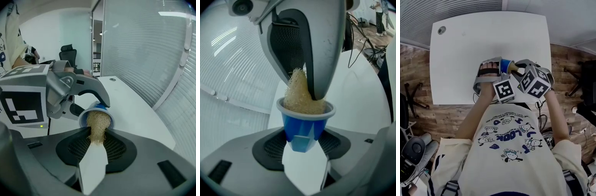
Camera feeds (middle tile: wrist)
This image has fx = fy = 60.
camera proximity the surface at column 296, row 109 vs the surface at column 342, row 93: surface at column 296, row 109
the surface at column 251, row 125 camera distance (mm): 322
real distance the blue cup at column 303, row 124 to the surface at column 296, row 109 (mm): 19
the surface at column 271, row 117 or the surface at column 319, row 105 in front: surface at column 319, row 105
